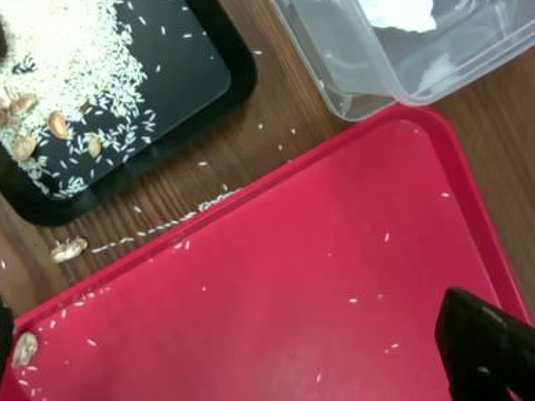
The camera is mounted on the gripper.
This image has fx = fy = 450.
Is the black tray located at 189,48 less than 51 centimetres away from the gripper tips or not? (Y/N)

Y

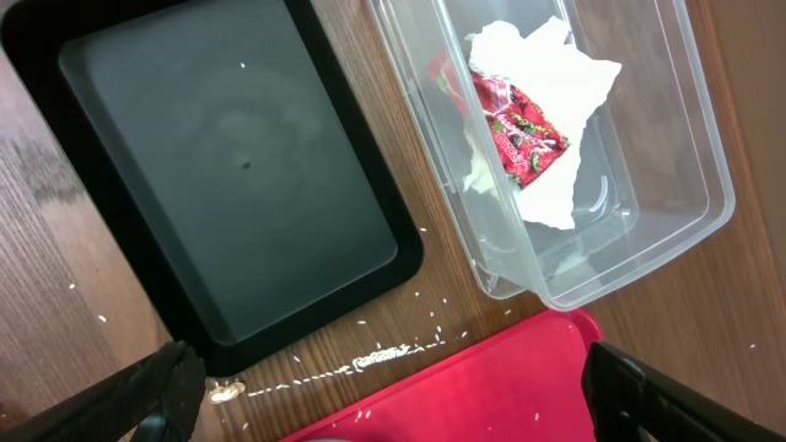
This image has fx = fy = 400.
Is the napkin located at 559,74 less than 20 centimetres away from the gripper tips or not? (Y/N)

N

